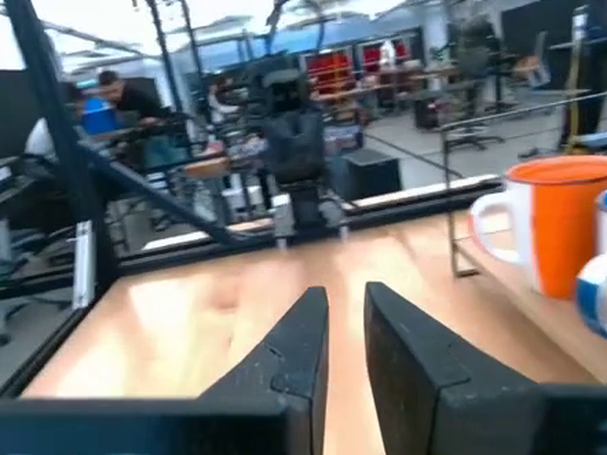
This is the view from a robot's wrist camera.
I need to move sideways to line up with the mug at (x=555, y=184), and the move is 18.3 centimetres to the right.
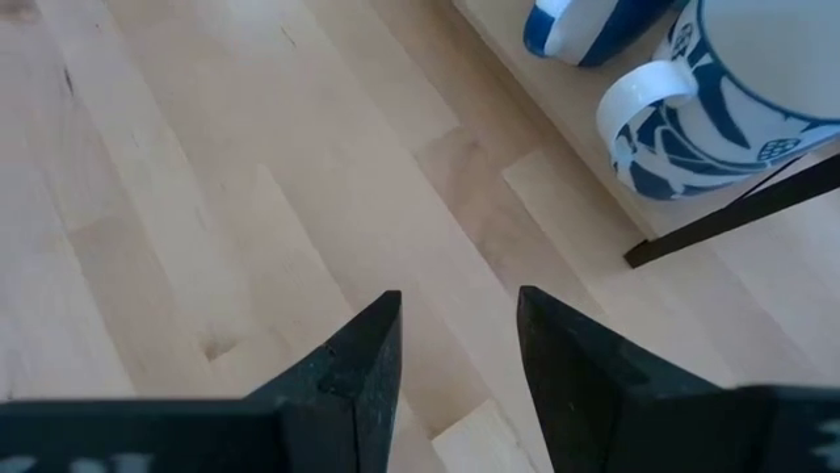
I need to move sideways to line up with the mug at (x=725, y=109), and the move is 11.1 centimetres to the right.
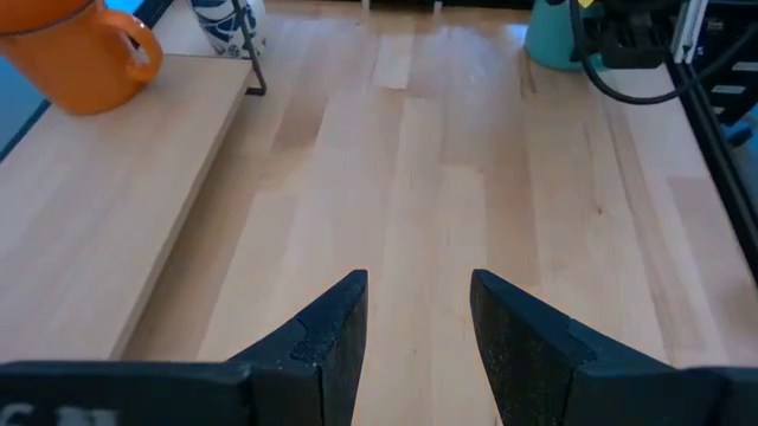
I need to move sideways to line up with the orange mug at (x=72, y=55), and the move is 29.7 centimetres to the left.
